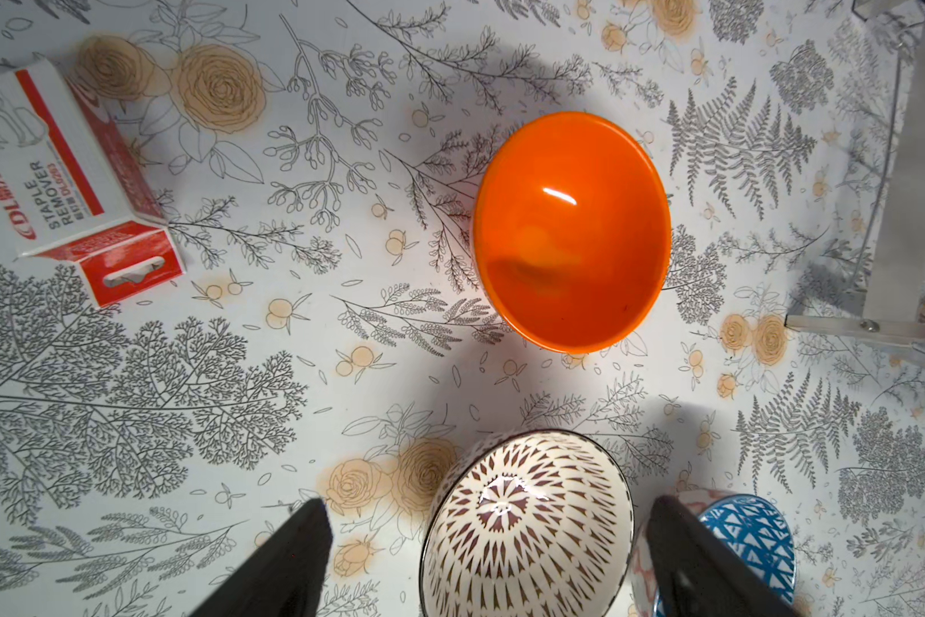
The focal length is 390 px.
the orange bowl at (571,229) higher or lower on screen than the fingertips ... higher
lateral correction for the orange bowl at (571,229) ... right
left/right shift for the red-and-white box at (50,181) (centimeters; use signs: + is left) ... 16.5
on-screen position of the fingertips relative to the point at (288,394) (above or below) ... below
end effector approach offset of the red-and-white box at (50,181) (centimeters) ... 8.7
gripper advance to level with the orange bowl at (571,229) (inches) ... 6.5
